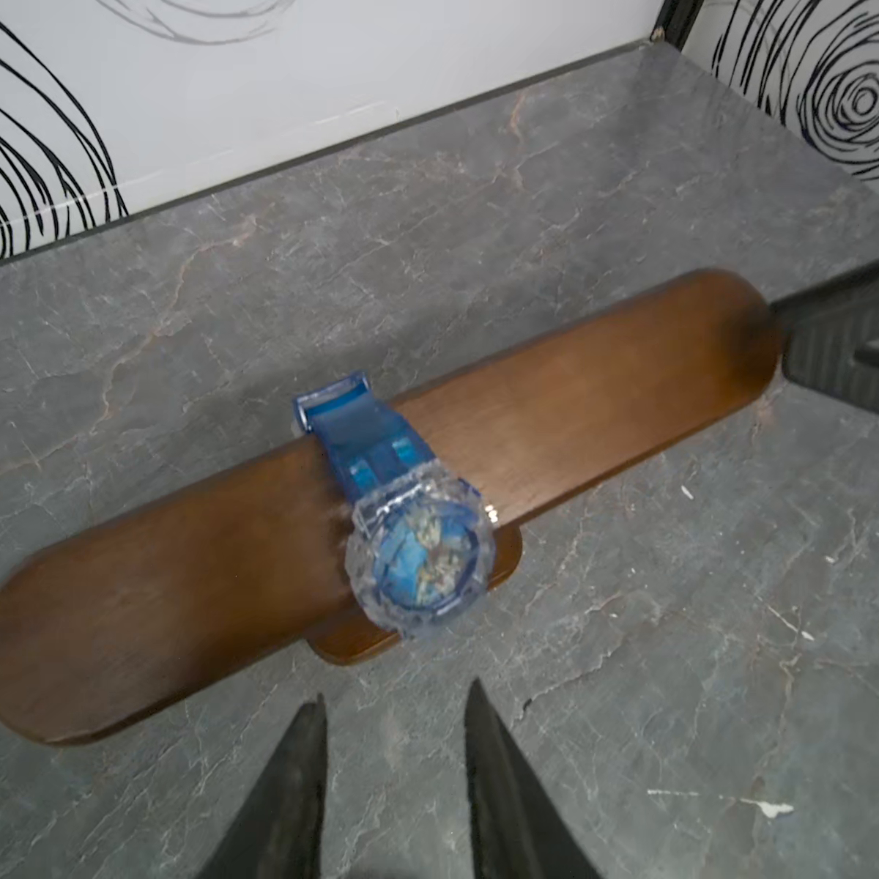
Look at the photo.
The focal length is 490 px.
hand move to the blue watch near (417, 560) (cm): 0.6 to the right, then 1.3 up, then 3.0 forward
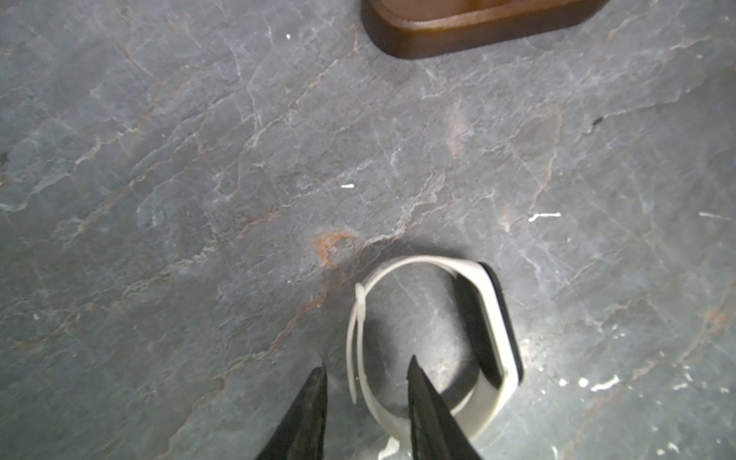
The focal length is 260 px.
hand move to the white watch near (493, 331) (cm): 4.7 to the right, then 1.5 up, then 0.7 forward
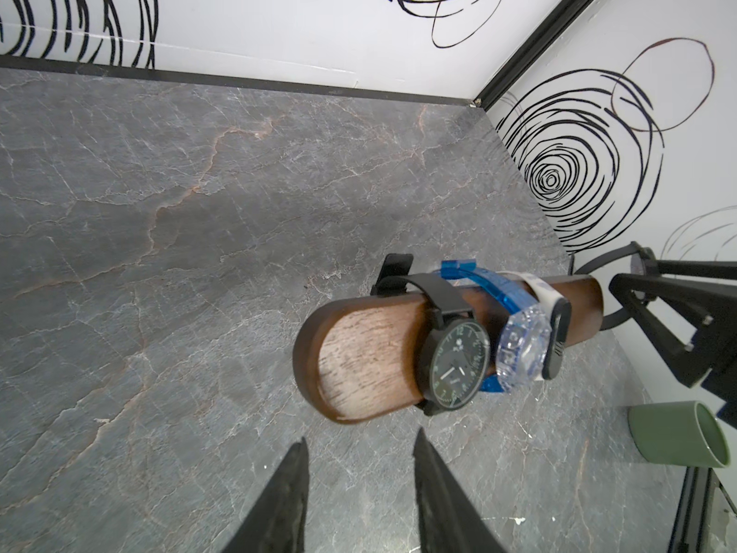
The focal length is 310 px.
hand move to the dark brown T-shaped stand near (366, 364) (cm): 0.2 to the right, then 0.4 up, then 3.3 forward
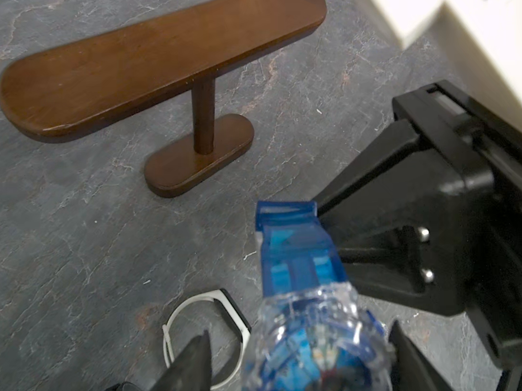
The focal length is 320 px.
hand move to the dark brown wooden stand near (165, 60) (cm): 8.5 to the left, then 5.2 up, then 15.2 forward
